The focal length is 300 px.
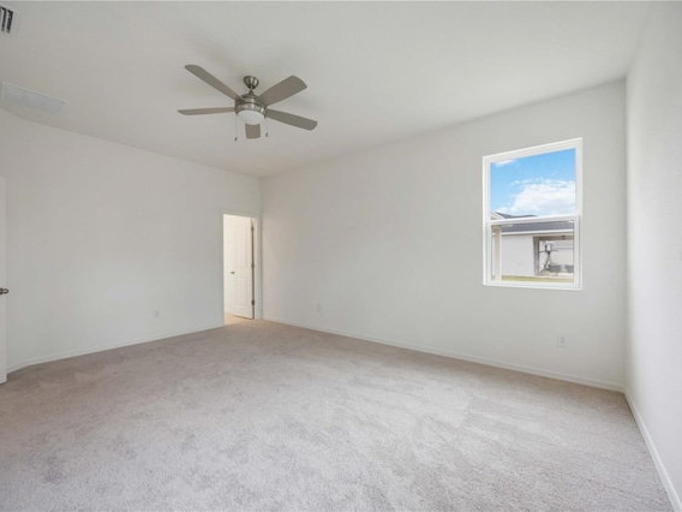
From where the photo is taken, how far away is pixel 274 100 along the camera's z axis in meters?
2.41

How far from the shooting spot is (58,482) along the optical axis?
1.66m

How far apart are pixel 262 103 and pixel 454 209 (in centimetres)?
245

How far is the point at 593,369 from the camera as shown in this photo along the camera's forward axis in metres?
2.87

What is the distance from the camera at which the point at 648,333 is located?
2006mm

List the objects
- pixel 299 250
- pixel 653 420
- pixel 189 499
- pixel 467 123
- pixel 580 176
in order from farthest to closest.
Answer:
pixel 299 250 > pixel 467 123 > pixel 580 176 > pixel 653 420 > pixel 189 499

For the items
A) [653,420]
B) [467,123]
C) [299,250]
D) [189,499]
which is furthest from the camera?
[299,250]

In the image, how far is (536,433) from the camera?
84.6 inches

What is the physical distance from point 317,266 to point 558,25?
13.2 feet

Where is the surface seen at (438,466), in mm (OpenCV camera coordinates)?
(582, 1253, 1804)

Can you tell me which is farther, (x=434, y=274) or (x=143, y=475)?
(x=434, y=274)

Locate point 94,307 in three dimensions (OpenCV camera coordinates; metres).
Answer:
(-3.25, 0.67, 3.96)

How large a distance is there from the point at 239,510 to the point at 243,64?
9.70ft

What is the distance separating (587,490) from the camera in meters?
1.62

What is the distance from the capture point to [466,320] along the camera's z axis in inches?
142

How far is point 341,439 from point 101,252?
3978mm

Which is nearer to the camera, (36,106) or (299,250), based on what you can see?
(36,106)

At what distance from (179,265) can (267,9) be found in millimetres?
4025

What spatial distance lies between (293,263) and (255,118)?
3.23 m

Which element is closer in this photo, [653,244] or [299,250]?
[653,244]

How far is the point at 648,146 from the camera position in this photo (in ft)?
6.49

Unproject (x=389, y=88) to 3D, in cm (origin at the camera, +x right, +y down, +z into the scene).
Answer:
(45, -157, 283)

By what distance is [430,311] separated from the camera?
391 cm
